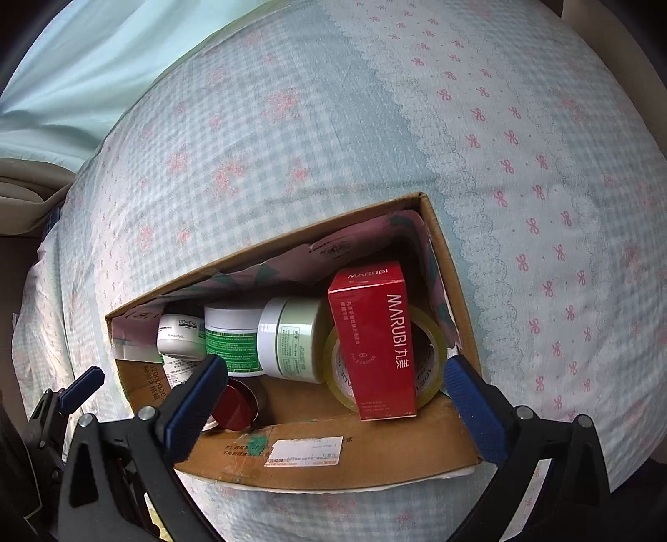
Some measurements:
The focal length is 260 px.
The camera sees the tape roll at [429, 375] at a depth of 17 centimeters.
Judging by eye, the open cardboard box at [375, 458] is 15 centimeters from the camera.
Of pixel [221, 130] and the red Marubi box at [375, 341], the shallower in depth is the red Marubi box at [375, 341].
